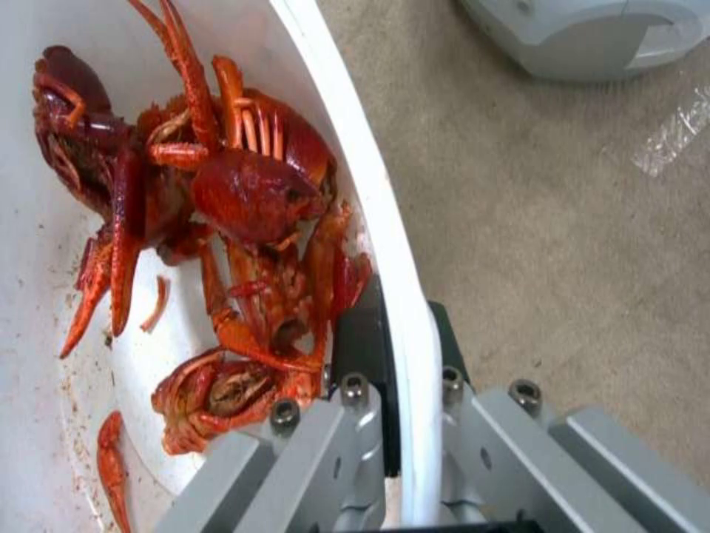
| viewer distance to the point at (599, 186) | 0.61 m |
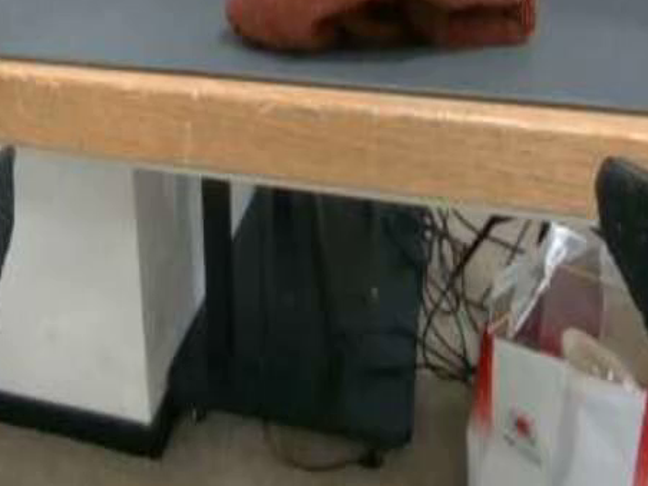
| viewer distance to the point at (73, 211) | 1.10 m |
